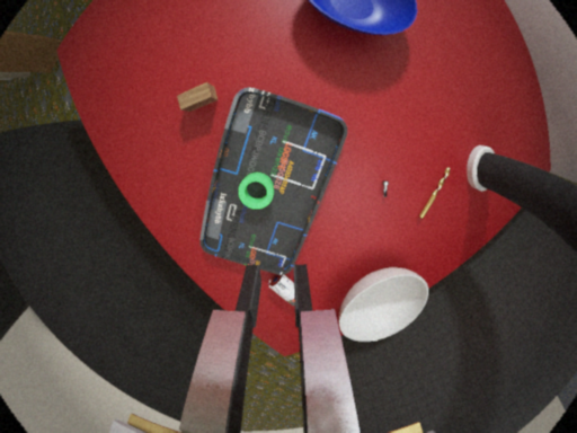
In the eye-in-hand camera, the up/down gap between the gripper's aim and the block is 14.9 centimetres up.
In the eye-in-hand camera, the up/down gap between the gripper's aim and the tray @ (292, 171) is 3.7 centimetres up.
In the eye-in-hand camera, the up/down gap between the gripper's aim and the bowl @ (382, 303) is 24.0 centimetres down.
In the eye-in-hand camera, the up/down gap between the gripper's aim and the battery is 15.0 centimetres down.
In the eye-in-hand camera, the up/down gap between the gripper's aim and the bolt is 1.7 centimetres up.
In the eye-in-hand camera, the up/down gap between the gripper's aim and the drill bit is 0.9 centimetres up.
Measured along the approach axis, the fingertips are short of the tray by 17.7 centimetres.
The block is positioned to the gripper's left.
